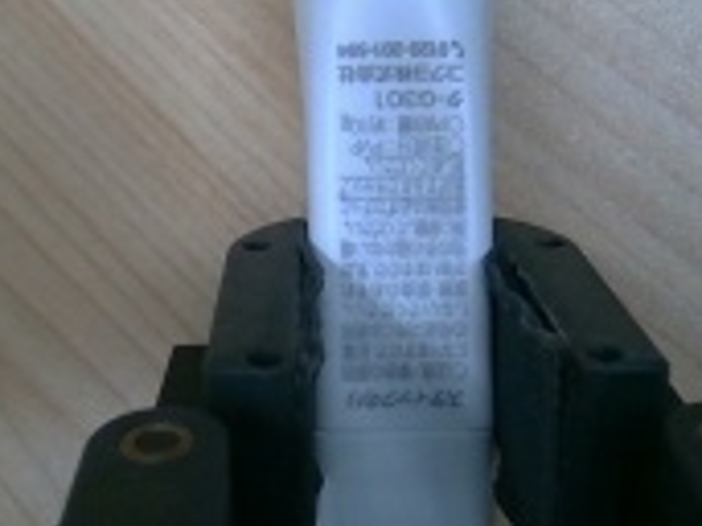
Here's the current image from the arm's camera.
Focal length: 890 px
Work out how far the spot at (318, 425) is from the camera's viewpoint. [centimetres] 8.2 centimetres.
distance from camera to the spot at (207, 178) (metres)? 0.114 metres.
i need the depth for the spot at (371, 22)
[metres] 0.076 metres.
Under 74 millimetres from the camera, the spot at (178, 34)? Nope.
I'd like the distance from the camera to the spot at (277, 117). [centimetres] 11.4 centimetres.
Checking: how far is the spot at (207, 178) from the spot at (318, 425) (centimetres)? 4.4 centimetres.
